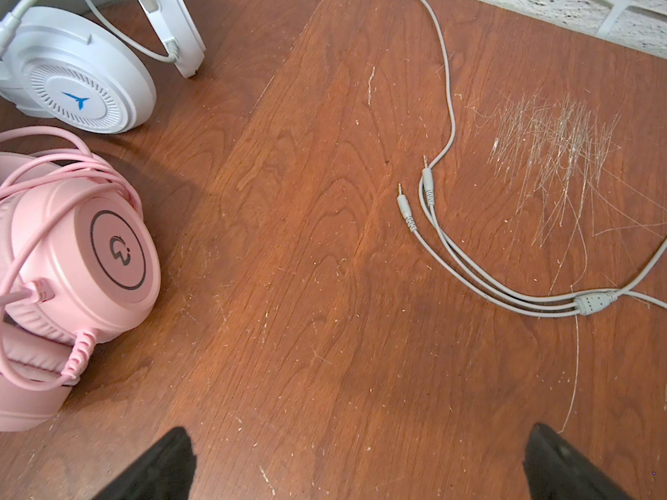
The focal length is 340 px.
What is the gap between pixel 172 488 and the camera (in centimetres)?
8.4

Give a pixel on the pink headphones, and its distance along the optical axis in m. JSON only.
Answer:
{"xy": [69, 266], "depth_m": 0.194}

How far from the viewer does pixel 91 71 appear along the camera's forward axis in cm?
26.7

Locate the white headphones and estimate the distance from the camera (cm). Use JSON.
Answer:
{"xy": [69, 74], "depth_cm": 27.0}

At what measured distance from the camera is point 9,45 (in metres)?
0.251

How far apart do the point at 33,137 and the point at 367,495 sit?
41.6 centimetres

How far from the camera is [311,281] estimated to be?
11.13 inches

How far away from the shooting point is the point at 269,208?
1.012 ft

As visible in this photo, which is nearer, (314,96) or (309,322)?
(309,322)

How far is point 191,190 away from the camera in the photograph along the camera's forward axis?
316 mm

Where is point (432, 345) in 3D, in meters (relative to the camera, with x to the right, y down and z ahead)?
(0.078, 0.071, 0.261)

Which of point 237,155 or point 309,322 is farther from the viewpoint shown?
point 237,155

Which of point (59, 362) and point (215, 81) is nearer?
point (59, 362)

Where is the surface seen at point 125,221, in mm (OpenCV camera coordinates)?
(-146, -19, 248)

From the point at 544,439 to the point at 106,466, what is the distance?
274mm

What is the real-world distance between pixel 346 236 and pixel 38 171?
22.8 cm

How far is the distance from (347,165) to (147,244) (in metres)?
0.181

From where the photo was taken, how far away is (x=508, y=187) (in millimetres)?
313

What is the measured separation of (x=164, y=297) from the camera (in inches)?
11.03
